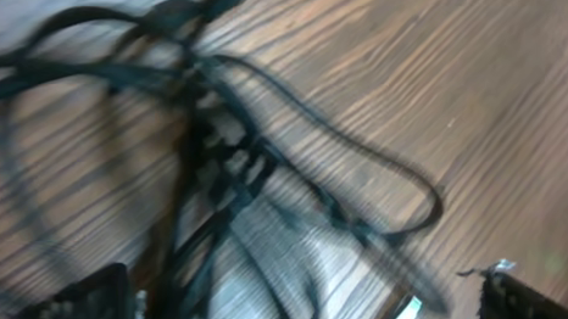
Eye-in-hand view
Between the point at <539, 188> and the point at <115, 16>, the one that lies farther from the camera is the point at <539, 188>.
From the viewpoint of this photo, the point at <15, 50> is 15.3 centimeters away.
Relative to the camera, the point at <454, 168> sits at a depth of 24.6 centimeters.
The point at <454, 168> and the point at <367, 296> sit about 9.7 centimeters from each other.
